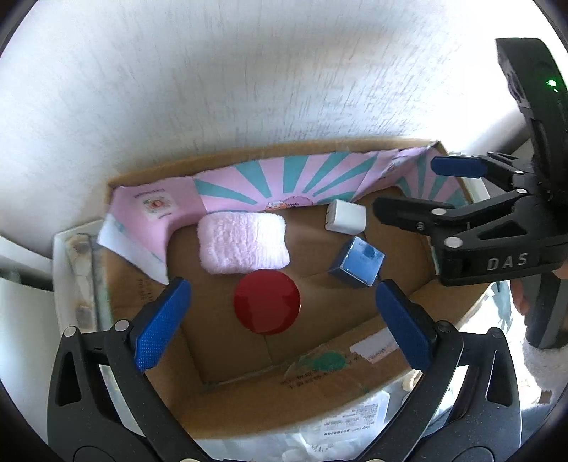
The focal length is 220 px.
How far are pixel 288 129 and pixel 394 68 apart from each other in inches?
3.10

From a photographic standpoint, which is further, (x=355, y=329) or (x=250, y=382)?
(x=355, y=329)

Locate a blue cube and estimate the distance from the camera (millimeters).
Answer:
[359, 262], 173 millimeters

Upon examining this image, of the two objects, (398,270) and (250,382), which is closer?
(250,382)

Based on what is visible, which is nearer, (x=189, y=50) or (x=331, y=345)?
(x=189, y=50)

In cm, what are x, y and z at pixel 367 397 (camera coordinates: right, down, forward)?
(4.7, 9.7, 8.6)

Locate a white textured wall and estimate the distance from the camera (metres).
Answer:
(249, 89), 0.083 metres

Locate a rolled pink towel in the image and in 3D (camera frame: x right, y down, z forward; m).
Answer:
[243,243], at (-0.030, 0.015, 0.162)

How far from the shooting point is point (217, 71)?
7.0cm

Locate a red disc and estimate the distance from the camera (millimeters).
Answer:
(267, 301), 143 millimeters

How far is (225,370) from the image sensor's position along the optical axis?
0.505 feet

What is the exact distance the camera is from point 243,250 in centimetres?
16.1

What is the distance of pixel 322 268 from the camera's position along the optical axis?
0.660ft

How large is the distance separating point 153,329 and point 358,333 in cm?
16.5

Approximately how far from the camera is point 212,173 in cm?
12.4

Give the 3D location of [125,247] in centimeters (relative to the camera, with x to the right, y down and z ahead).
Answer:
(-10.7, 1.6, 11.9)

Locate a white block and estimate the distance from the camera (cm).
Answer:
(346, 216), 18.7 cm

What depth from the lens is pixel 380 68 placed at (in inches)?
3.58

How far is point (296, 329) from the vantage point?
0.178 metres

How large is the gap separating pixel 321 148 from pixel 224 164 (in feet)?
0.212

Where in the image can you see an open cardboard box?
(355, 370)

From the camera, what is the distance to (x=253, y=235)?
165 mm

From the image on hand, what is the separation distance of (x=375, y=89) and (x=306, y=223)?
137mm
